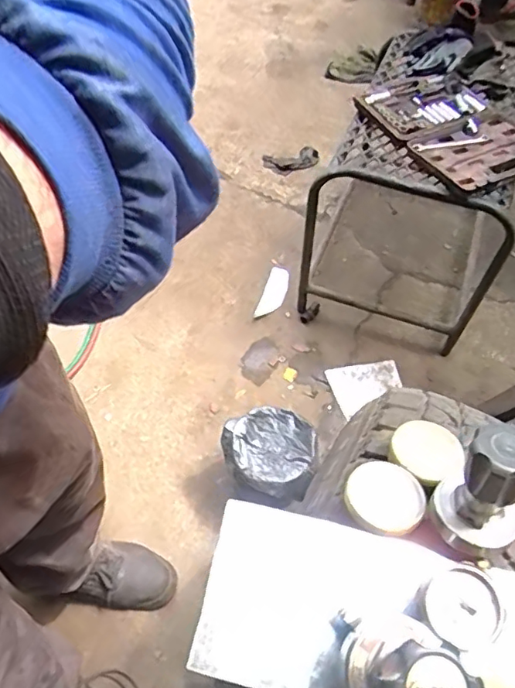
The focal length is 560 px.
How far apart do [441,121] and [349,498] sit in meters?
1.083

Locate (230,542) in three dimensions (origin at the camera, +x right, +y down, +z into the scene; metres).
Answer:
(-0.024, 0.171, 0.478)

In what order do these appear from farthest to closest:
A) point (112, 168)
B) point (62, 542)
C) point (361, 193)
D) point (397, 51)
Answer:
point (361, 193) → point (397, 51) → point (62, 542) → point (112, 168)

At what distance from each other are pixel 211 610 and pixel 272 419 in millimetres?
746

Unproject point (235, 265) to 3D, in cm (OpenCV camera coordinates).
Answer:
(-7.0, -25.0, 176.5)

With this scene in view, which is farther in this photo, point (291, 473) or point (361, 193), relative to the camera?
point (361, 193)

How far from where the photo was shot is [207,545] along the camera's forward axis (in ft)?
4.033

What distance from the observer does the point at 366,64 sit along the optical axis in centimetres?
231.9

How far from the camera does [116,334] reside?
1587 millimetres

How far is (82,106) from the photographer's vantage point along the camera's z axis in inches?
6.25

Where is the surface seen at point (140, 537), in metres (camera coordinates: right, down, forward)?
(-0.258, 0.426, 1.227)

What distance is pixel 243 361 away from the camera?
1528mm

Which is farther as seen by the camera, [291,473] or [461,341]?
[461,341]

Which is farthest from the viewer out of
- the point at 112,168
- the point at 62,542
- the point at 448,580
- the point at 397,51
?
the point at 397,51

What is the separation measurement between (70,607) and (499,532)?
0.986 meters

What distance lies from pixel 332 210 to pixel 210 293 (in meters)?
0.511

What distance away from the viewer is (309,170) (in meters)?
1.974

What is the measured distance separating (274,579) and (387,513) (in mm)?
113

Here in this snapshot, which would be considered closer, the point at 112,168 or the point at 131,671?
the point at 112,168

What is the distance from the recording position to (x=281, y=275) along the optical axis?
1663mm

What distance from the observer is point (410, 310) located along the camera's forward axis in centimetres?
155.1

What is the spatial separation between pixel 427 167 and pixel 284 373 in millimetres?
628

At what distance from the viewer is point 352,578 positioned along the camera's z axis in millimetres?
457
